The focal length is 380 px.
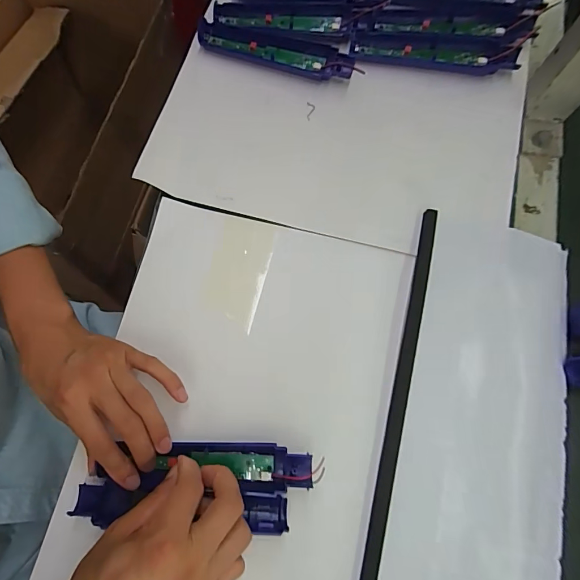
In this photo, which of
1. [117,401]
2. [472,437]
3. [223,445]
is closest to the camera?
[117,401]

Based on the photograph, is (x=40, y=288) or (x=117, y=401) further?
(x=40, y=288)

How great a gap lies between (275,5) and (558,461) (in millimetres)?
538

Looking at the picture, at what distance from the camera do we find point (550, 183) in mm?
436

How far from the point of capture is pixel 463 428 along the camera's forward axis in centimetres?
34.6

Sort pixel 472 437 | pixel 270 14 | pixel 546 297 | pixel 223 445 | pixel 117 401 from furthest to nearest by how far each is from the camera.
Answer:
pixel 270 14, pixel 546 297, pixel 472 437, pixel 223 445, pixel 117 401

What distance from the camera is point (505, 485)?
325 mm

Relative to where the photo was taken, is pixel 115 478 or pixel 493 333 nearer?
pixel 115 478

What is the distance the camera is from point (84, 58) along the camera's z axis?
953 mm

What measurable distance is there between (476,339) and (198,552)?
0.295 meters

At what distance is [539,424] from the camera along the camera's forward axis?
34.7cm

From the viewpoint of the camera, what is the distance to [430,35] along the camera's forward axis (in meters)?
0.470

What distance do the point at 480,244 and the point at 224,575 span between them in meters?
0.358

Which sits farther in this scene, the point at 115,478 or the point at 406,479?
the point at 406,479

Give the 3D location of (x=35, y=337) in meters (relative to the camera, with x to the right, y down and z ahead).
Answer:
(-0.216, 0.041, 0.289)

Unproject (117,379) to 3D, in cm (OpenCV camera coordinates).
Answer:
(-13.6, 7.1, 27.4)

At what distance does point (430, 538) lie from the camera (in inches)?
12.15

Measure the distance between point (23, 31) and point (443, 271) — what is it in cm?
98.4

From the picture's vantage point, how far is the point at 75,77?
98.9 centimetres

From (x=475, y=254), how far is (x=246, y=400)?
10.13 inches

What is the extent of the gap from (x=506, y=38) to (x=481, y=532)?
49.5cm

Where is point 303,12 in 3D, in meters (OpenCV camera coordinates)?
(0.009, -0.316, 0.468)

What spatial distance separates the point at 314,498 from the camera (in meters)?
0.324
